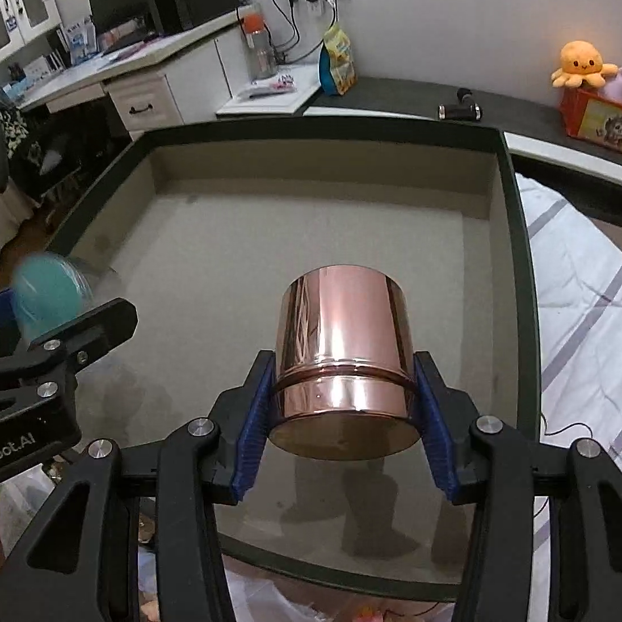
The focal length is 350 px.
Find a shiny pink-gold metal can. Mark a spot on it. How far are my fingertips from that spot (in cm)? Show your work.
Where the fingertips would meet: at (344, 370), depth ≈ 12.9 cm
Shiny pink-gold metal can: at (343, 393), depth ≈ 8.6 cm
Forward = object depth − fingertip depth = 8.6 − 12.9 = -4.3 cm
Right of the fingertips ≈ -0.1 cm
Down from the fingertips ≈ -0.6 cm
Distance = √(forward² + right² + down²) = √((-4.3)² + (-0.1)² + (-0.6)²) = 4.3 cm
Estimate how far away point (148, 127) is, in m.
0.95
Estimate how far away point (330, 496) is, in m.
0.13
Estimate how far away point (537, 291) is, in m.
0.18
